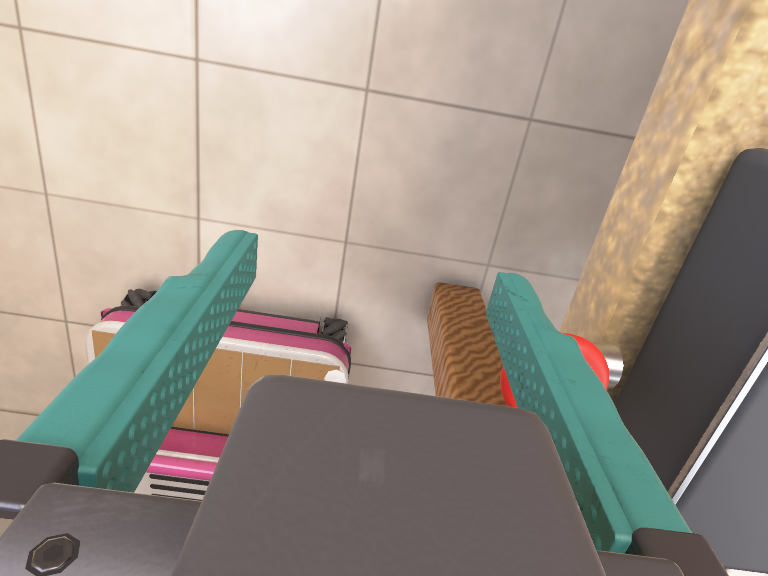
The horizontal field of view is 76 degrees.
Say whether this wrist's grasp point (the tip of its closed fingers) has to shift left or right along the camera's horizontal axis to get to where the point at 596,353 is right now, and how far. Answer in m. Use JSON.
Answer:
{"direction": "right", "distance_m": 0.071}

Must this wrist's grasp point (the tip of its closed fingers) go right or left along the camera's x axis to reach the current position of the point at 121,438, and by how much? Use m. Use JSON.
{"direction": "left", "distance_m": 0.040}

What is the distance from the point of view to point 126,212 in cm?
99.0

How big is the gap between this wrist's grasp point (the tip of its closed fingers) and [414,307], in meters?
0.914

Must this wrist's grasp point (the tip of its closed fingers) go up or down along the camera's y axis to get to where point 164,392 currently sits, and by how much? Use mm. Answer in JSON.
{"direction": "down", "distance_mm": 25}

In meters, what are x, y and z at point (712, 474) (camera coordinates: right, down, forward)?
(0.119, 0.068, 0.178)

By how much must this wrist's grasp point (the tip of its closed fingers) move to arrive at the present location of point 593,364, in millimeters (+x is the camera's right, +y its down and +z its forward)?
(71, 29, -10)

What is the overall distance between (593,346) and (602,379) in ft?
0.040

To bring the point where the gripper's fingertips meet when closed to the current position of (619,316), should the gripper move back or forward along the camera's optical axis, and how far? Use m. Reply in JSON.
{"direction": "forward", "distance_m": 0.051}

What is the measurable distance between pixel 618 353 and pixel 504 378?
45mm

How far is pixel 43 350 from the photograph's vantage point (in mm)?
1152

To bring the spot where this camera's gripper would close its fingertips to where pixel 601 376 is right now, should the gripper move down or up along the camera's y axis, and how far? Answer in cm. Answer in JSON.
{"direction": "down", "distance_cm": 3.4}

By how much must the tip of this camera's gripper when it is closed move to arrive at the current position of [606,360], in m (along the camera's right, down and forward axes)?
(0.081, 0.030, 0.005)

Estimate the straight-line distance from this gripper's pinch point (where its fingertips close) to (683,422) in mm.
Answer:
130

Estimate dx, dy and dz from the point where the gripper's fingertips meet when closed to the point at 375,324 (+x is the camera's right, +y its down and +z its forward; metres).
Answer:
(-0.016, 0.087, 0.932)

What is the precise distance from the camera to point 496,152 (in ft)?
3.022

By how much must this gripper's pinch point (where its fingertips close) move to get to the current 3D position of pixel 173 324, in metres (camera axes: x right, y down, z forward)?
(-0.044, 0.013, -0.061)

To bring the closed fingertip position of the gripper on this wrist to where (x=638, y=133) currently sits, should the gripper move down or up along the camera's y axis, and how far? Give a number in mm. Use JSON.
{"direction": "up", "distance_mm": 65}

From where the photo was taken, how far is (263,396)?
0.047 meters
